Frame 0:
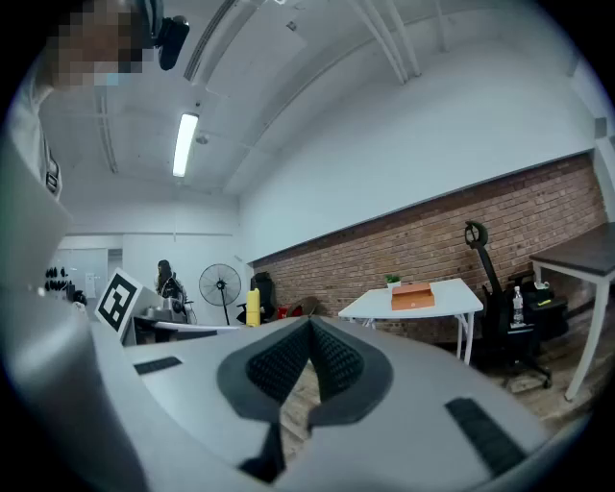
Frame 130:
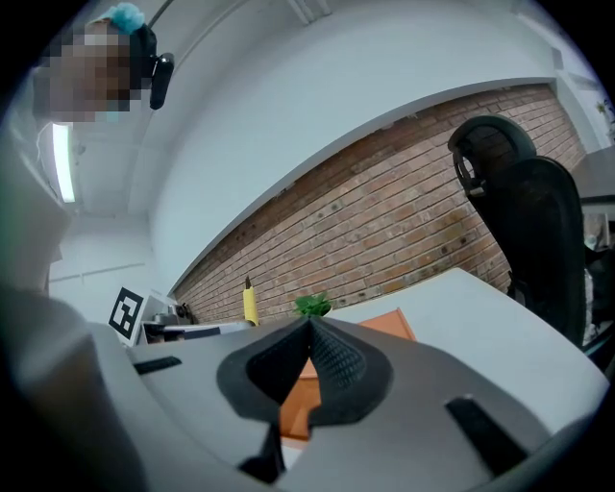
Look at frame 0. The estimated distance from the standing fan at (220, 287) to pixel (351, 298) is 2.35 m.
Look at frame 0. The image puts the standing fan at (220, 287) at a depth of 2.44 m.
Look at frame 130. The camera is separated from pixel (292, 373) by 0.07 m.
